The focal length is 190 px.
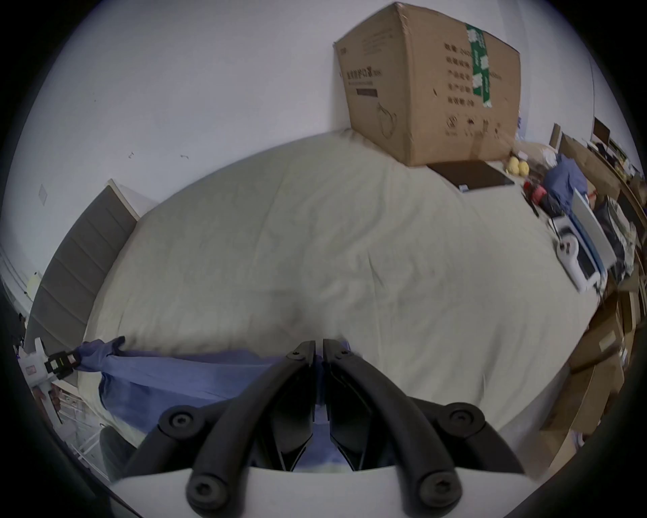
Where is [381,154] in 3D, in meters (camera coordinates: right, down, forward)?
(0.193, -0.349, 0.558)

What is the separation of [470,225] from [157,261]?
0.828 metres

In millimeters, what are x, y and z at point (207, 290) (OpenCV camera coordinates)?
(-229, 61, 331)

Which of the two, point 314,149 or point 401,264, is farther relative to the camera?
point 314,149

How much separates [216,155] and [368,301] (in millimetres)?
1055

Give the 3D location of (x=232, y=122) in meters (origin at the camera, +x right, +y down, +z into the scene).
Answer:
(-0.455, -0.682, 0.725)

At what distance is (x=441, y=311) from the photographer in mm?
227

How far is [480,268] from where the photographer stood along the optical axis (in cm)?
25.0

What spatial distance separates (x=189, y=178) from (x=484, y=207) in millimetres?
1323

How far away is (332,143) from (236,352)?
30.99 inches

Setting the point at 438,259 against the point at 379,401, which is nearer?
the point at 379,401

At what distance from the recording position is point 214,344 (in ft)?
0.848

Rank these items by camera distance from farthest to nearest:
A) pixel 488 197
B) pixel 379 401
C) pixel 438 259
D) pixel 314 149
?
pixel 314 149 → pixel 488 197 → pixel 438 259 → pixel 379 401

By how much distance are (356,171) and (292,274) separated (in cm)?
35.8

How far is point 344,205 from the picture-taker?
16.04 inches

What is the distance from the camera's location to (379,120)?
538 mm

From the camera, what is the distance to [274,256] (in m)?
0.350

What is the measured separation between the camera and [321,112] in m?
0.787

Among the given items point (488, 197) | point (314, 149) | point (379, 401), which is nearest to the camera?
point (379, 401)

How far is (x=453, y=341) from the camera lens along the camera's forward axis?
0.198 metres

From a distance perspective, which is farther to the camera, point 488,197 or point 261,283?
point 488,197

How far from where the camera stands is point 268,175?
608 millimetres

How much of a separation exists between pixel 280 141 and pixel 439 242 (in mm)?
918
